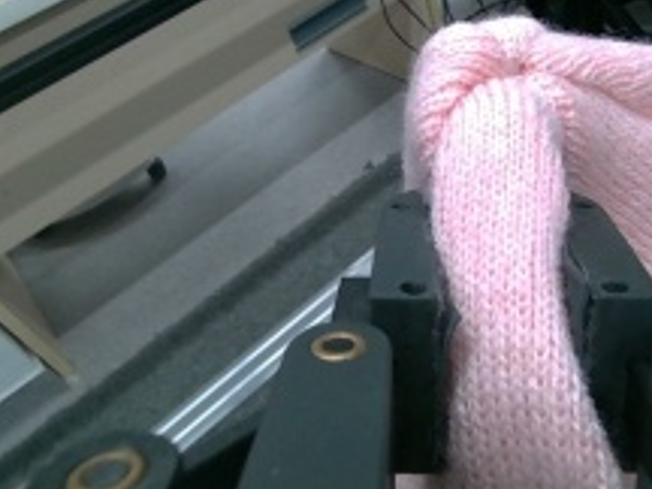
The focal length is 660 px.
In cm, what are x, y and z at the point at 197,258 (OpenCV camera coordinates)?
(-29.8, 3.0, 162.1)

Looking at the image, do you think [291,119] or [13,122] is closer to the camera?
[13,122]

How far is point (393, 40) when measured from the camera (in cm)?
176.0

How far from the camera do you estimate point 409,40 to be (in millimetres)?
1696

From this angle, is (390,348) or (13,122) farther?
(13,122)

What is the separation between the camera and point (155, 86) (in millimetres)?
1323

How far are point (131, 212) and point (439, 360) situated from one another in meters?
1.829

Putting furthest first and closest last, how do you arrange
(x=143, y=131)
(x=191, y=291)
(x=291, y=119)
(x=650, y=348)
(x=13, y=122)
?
(x=291, y=119), (x=191, y=291), (x=143, y=131), (x=13, y=122), (x=650, y=348)

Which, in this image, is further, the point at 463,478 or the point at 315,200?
the point at 315,200

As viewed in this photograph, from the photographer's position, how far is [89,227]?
6.067ft

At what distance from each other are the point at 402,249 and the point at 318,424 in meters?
0.032

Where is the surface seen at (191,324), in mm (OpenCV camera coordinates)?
(-282, 170, 1477)

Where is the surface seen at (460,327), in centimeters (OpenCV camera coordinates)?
(1.7, 1.1, 8.4)

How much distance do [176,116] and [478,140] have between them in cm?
134.8

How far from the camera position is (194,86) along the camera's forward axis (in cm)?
136.8

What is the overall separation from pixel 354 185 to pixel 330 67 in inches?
23.57

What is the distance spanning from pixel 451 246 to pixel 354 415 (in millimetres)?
34

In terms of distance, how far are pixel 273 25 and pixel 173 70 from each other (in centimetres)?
23.4

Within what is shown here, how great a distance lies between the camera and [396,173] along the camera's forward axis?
1.598 metres

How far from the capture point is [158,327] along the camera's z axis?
4.929ft

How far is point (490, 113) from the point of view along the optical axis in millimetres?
92

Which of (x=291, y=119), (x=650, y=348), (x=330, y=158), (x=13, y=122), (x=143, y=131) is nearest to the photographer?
(x=650, y=348)

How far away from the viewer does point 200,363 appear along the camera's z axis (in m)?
1.394
